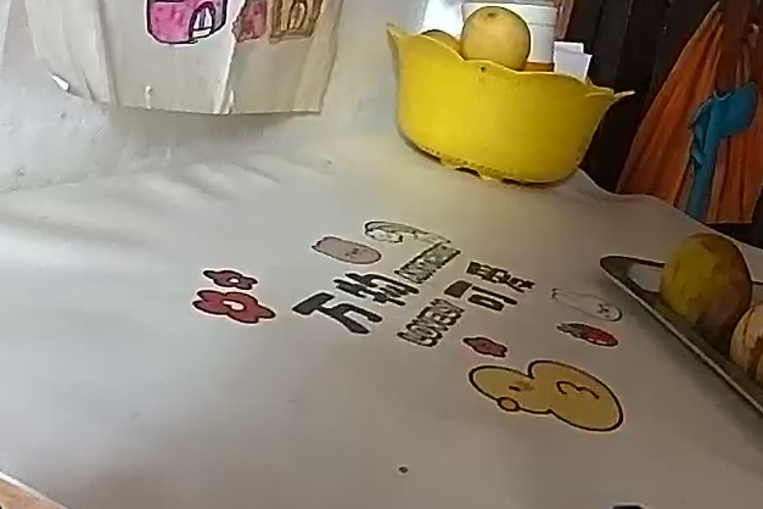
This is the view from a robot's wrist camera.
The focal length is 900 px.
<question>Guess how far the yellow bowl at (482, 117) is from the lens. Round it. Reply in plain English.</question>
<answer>From the lens, the yellow bowl at (482, 117) is about 70 centimetres away.</answer>
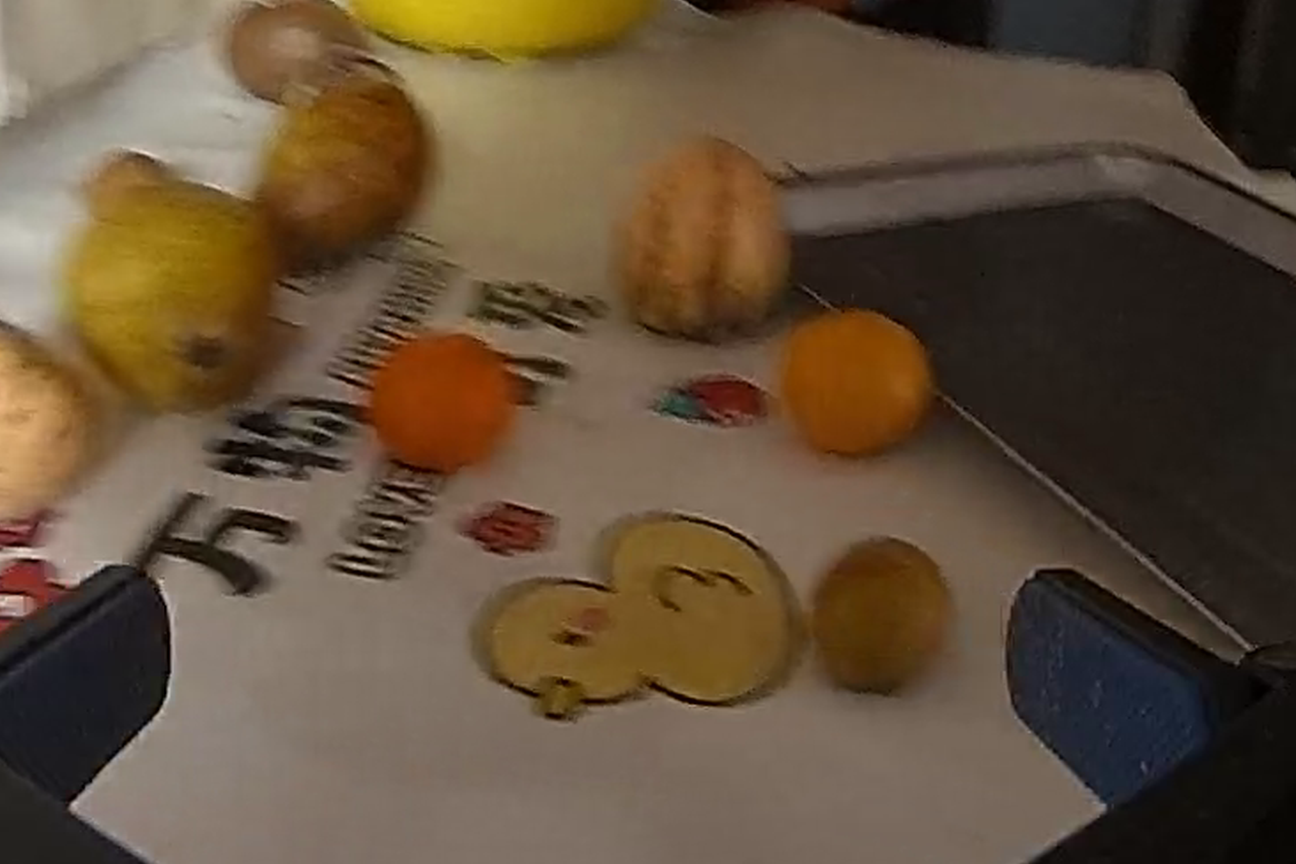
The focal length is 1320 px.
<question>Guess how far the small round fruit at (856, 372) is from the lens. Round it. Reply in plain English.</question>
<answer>From the lens, the small round fruit at (856, 372) is about 30 centimetres away.</answer>
